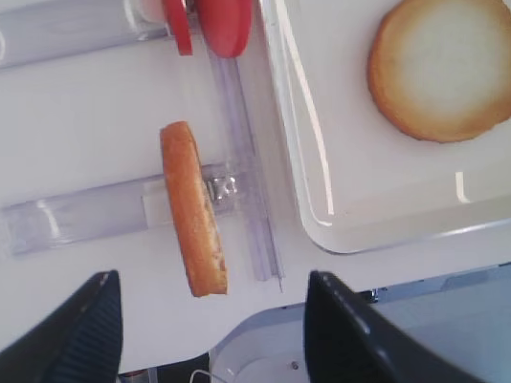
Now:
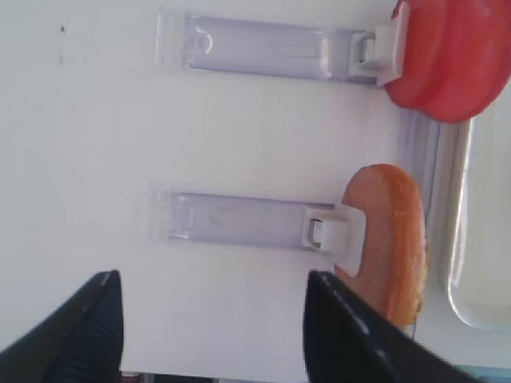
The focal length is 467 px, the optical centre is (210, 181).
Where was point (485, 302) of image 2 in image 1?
[357, 220]
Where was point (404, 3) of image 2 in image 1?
out of view
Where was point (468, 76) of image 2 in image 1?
[221, 4]
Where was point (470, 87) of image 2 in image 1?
[227, 15]
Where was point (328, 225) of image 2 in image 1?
[151, 199]
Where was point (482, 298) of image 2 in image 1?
[353, 217]
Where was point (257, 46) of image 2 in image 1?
[36, 30]
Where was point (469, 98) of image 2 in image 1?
[231, 28]
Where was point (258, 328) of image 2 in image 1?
[139, 314]
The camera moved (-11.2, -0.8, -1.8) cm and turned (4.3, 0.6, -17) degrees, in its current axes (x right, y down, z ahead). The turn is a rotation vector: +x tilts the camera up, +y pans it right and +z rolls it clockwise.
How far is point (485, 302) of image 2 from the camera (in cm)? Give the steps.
Same point in image 1: (357, 220)
Lens distortion: small
Without the rotation = (357, 220) rotated by (-4.3, -0.6, 17) degrees = (330, 296)
Shift in x = 330 - 485 = -155 px
Pixels from centre = 330 - 210 = 120 px
Depth = (focal length * move right - pixels from centre * move ahead) / shift = (467 * (-11.2) - 120 * (-1.8)) / (-155) = (-5230.4 - (-216)) / (-155) = -5014.4 / (-155) = 32.4 cm
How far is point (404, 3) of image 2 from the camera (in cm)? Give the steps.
Same point in image 1: out of view, so can't triangulate
Depth by eye ≈ 26.9 cm
